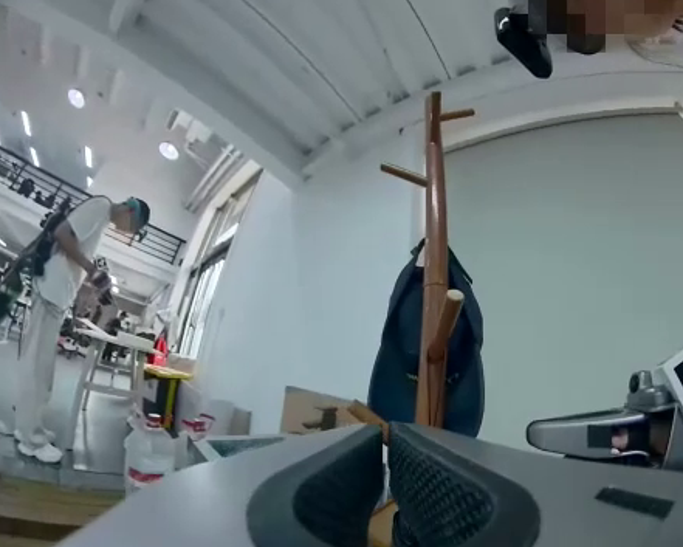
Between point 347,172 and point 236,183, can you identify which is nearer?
point 347,172

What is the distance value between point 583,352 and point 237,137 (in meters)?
2.644

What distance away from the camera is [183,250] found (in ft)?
18.486

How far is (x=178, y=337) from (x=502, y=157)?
18.266ft

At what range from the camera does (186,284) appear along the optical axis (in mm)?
5015

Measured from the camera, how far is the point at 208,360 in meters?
2.227

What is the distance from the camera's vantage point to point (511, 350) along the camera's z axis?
81.0cm

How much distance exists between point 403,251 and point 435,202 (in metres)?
0.780

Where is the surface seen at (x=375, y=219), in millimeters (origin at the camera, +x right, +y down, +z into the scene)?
(192, -319, 1358)

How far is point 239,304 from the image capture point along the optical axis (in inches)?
84.13

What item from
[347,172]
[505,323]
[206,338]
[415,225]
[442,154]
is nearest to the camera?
[442,154]

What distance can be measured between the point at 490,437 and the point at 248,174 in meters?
5.854

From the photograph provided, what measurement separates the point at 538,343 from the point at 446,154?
1.459 meters

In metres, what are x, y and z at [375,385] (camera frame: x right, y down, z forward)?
(0.041, 0.144, 0.278)

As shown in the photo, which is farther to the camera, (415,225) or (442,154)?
(415,225)

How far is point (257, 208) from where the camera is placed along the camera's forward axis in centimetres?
290.2

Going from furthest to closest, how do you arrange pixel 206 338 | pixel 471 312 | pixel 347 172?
pixel 206 338, pixel 347 172, pixel 471 312

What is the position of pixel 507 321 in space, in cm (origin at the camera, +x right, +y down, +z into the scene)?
(74.2, 20.1, 87.5)

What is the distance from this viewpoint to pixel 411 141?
4.988 feet

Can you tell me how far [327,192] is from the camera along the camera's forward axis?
188.9 centimetres

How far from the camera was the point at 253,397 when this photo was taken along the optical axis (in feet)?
4.756

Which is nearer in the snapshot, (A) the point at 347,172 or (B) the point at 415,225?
(B) the point at 415,225

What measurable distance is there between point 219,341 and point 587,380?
2.727 m
